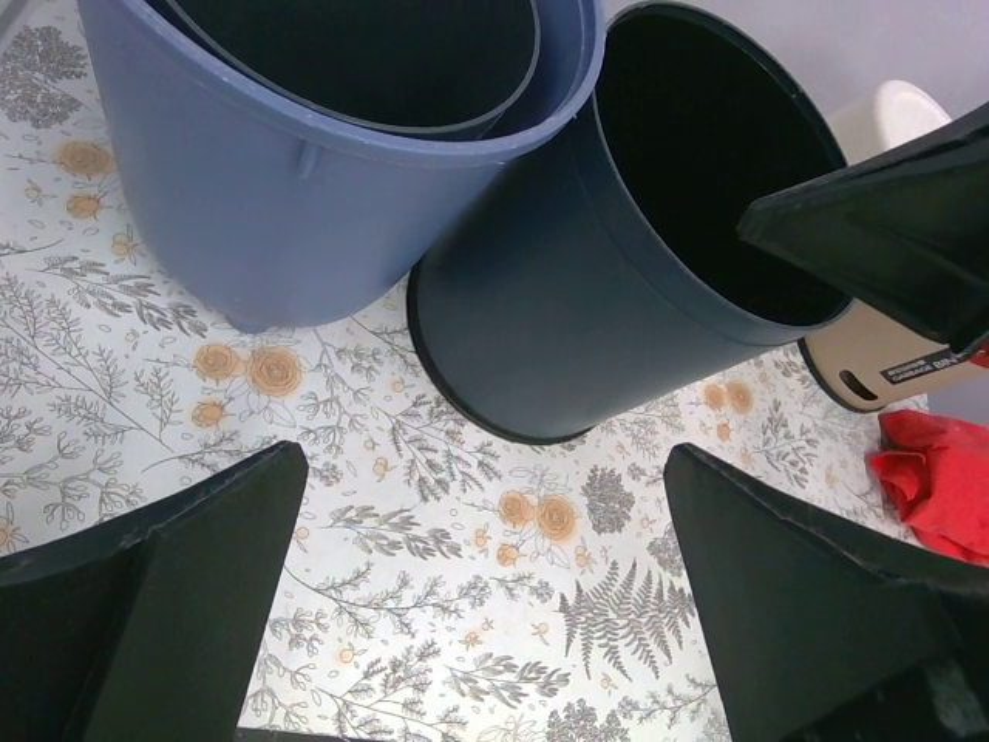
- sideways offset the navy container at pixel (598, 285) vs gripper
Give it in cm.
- 5.9 cm right
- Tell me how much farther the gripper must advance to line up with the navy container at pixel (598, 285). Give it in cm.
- 16.6 cm
